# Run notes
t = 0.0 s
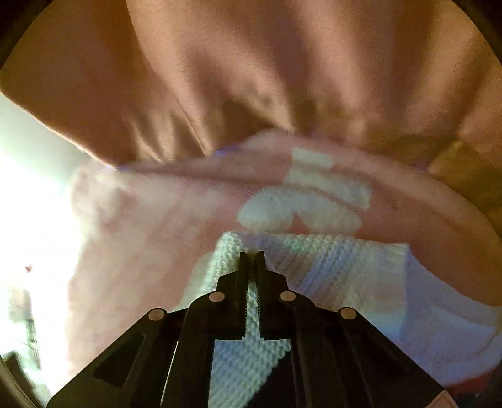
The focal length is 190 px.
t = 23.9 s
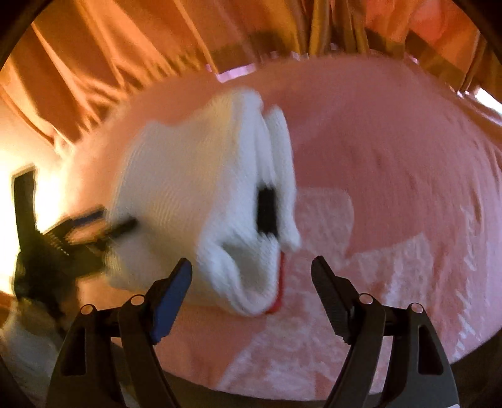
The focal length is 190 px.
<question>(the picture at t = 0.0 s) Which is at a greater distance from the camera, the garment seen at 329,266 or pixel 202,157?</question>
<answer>Pixel 202,157 is deeper.</answer>
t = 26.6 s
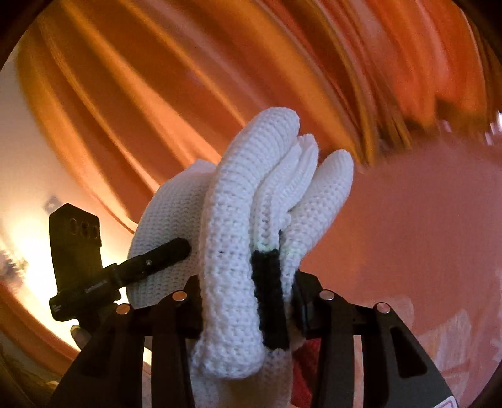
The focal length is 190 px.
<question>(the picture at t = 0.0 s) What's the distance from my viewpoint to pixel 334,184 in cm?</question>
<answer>Close to 14.1 cm.</answer>
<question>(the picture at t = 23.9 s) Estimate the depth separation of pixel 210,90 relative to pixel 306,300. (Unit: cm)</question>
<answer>About 18.7 cm.</answer>
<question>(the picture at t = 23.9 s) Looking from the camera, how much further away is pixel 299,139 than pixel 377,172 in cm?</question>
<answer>The gap is 4.3 cm.</answer>
